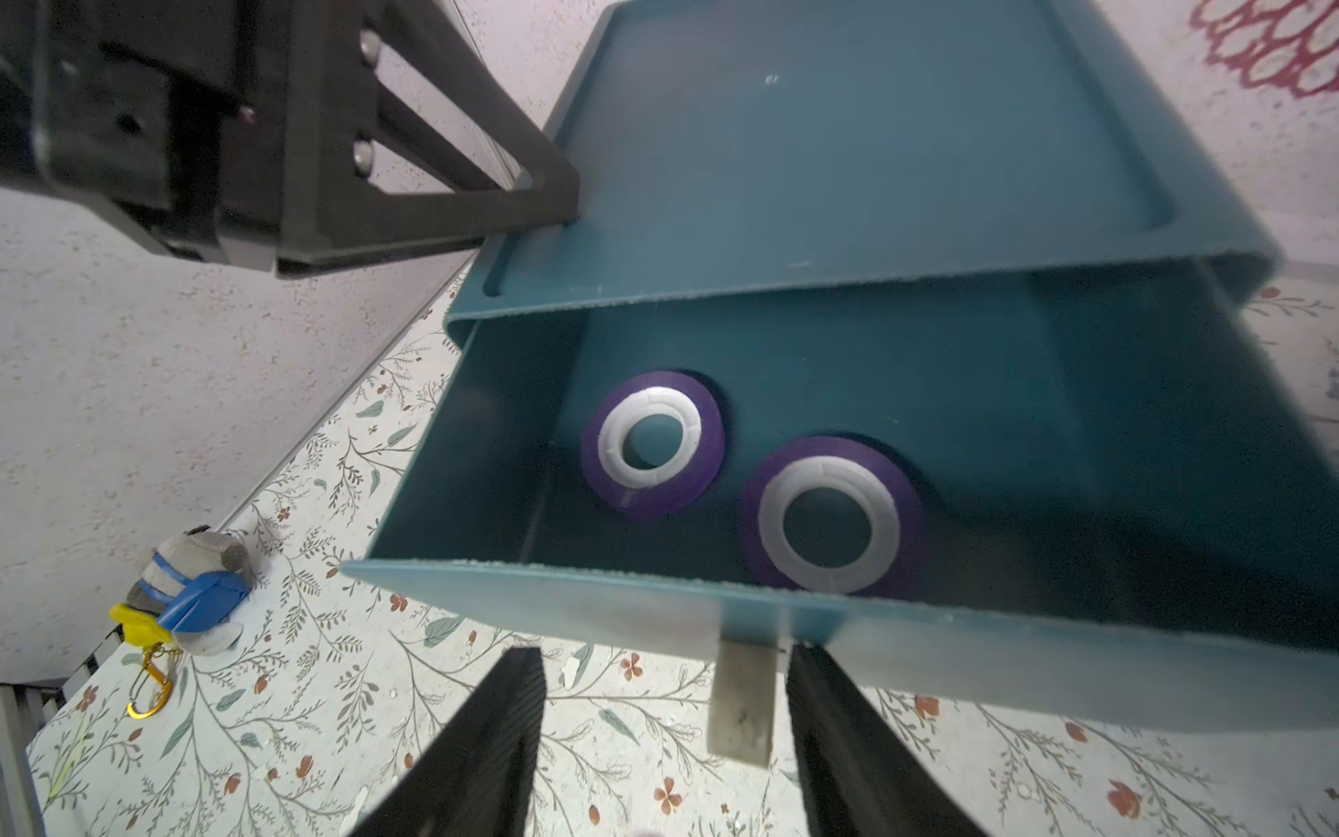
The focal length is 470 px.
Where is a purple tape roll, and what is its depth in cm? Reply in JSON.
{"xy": [648, 492], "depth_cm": 15.1}
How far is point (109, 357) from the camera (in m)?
0.43
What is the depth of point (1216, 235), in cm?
8.7
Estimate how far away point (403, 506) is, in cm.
13.0
